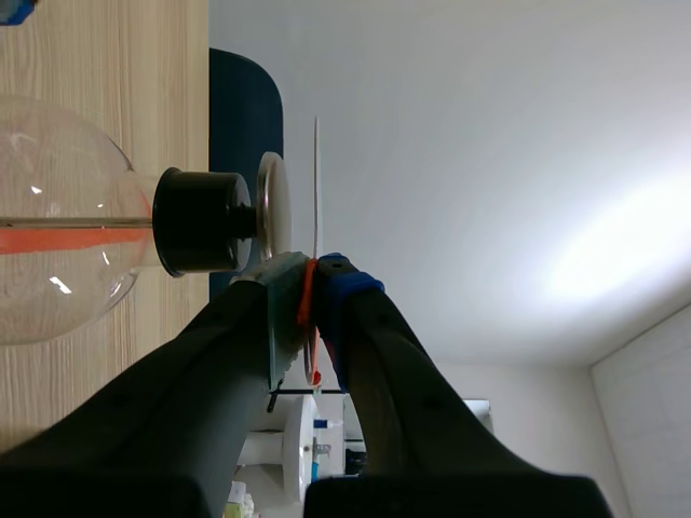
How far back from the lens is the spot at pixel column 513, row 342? 2.33 m
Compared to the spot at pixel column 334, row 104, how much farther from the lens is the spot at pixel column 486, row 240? 0.47 m
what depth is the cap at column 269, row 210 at 0.15 m
